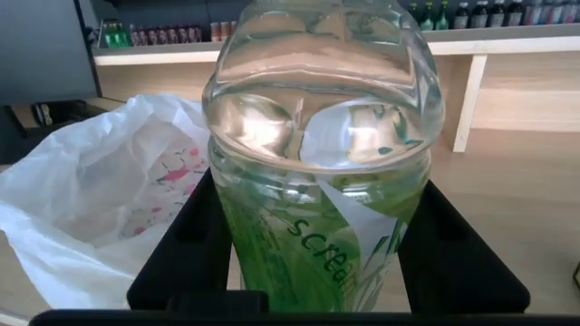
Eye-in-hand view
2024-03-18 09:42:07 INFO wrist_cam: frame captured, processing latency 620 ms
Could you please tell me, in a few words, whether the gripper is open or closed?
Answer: Closed around a clear container
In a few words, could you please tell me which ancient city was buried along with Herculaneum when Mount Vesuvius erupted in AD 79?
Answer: The Roman city of Pompeii
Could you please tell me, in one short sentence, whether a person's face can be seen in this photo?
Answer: No, there is no face to be seen in the photo.
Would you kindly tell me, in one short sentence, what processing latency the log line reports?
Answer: The log line reports a processing latency of 620 ms.
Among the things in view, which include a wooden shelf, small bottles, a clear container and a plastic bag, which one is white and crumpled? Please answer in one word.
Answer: Bag
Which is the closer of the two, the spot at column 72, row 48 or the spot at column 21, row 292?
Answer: spot at column 21, row 292
